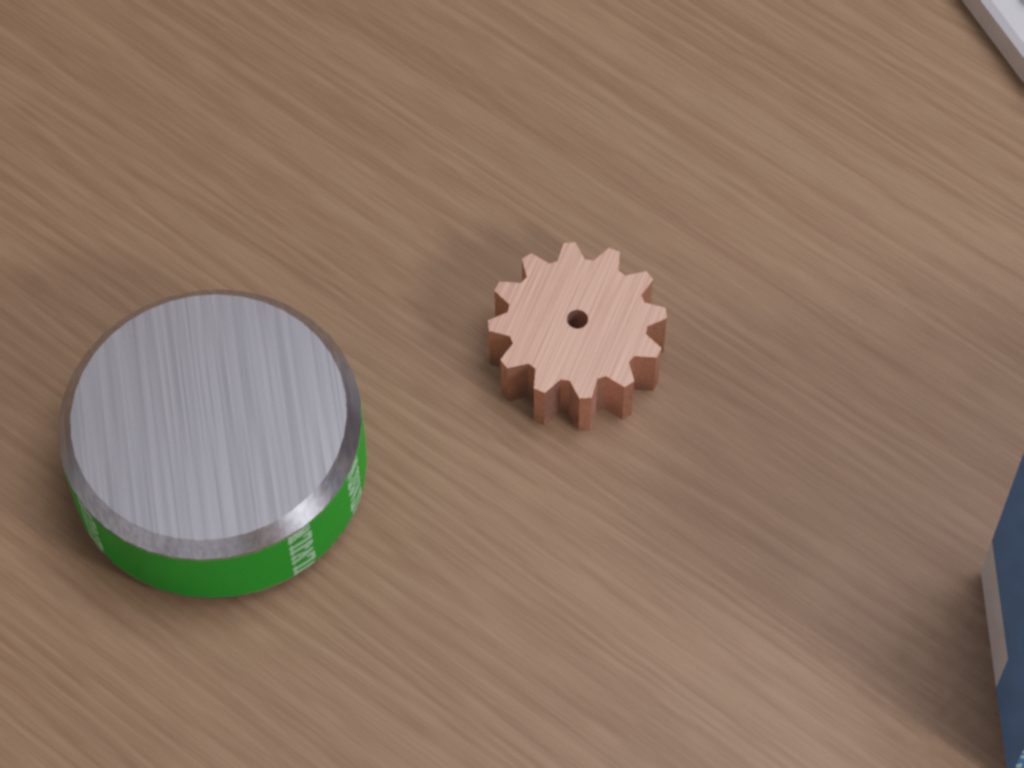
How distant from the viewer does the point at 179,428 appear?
75.2 centimetres

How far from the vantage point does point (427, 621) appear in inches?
30.03

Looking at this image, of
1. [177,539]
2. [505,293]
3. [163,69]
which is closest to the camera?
[177,539]

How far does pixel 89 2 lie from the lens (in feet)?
2.833

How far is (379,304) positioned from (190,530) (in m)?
0.108

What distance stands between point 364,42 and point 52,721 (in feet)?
0.792

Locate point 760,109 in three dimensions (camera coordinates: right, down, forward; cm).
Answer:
(7.7, -8.5, 84.3)

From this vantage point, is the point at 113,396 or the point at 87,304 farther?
the point at 87,304

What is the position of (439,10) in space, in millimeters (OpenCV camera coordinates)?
(-23, -119, 861)

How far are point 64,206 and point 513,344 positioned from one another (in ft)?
0.496

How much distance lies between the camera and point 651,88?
84.7cm

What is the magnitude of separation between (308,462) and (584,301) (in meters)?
0.098

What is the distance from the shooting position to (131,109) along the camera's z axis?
0.844m

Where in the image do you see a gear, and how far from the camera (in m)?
(576,336), 0.782 m

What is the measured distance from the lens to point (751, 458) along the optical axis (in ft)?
2.579

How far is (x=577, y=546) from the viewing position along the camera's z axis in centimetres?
77.3

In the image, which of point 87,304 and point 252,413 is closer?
point 252,413

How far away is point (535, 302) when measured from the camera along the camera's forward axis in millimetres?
787
